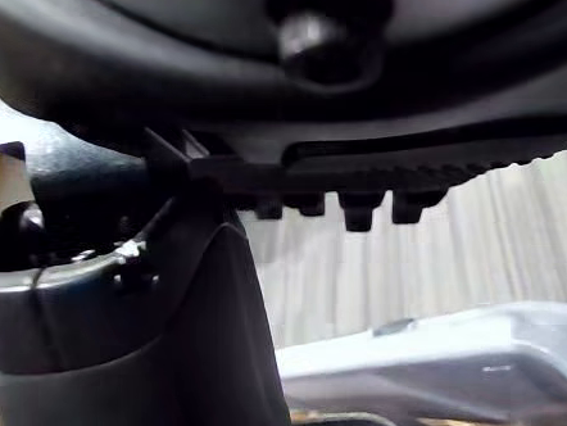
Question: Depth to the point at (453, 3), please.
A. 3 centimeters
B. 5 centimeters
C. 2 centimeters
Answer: B

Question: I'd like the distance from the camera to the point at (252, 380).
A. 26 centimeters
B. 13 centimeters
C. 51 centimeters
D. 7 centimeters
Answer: D

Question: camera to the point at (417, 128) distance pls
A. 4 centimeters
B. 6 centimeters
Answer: B

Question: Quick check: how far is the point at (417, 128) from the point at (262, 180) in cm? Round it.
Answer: 3 centimeters

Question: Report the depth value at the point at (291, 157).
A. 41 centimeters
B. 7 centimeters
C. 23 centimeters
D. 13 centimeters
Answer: B

